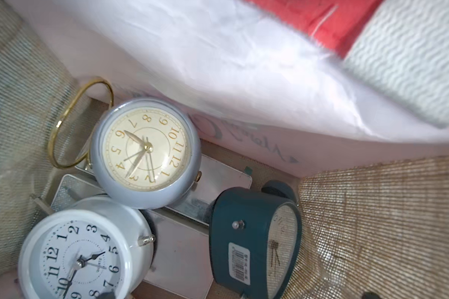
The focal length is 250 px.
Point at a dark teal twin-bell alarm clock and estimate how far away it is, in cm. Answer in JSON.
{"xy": [254, 232], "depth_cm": 19.8}
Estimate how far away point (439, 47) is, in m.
0.07
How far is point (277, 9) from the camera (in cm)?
8.1
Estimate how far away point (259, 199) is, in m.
0.21
